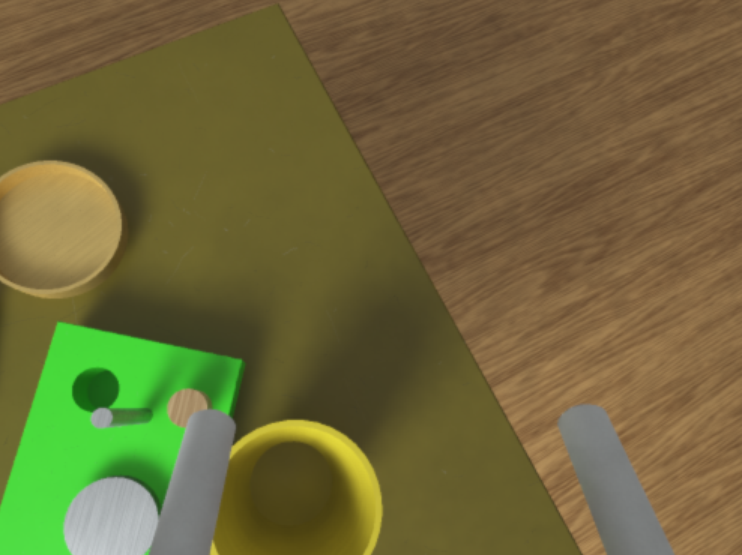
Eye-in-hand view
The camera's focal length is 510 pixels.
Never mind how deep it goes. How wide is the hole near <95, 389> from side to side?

2.5 centimeters.

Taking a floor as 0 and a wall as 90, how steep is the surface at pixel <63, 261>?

0 deg.

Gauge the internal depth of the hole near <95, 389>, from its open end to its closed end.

2.3 centimeters.

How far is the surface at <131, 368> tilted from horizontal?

0 deg.

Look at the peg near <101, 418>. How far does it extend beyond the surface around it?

6.8 centimeters.

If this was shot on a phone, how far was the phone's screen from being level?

18 deg.

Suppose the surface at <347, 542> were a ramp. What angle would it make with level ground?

82 deg.

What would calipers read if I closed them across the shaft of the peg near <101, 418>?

0.9 centimeters.

